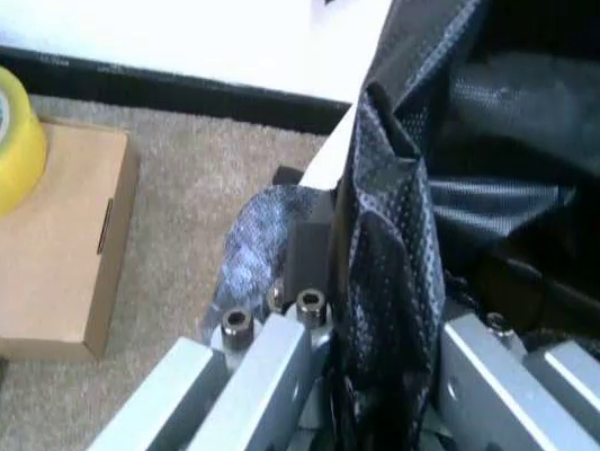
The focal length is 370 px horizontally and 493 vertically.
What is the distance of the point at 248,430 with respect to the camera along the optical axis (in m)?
0.06

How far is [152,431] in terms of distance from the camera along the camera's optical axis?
66 millimetres

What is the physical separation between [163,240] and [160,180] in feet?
0.21

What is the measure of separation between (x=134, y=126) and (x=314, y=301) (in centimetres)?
47.3

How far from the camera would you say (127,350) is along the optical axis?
15.52 inches

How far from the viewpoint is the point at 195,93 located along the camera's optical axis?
0.49m

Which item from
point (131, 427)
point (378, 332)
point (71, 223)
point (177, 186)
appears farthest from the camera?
point (177, 186)

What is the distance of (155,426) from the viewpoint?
67mm

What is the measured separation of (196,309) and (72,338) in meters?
0.12

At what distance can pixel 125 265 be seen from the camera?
16.79 inches

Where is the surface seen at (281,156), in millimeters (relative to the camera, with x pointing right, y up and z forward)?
(-25, 75, 523)

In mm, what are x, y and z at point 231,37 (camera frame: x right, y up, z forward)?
(-81, 166, 429)

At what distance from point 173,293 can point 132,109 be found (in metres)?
0.21

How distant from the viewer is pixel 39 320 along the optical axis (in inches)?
13.26

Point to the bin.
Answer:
(337, 156)

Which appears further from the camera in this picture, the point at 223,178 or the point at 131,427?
the point at 223,178

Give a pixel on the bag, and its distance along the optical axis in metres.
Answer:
(385, 270), 0.084 metres

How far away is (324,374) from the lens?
0.312 feet

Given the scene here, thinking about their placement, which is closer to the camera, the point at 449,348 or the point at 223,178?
the point at 449,348
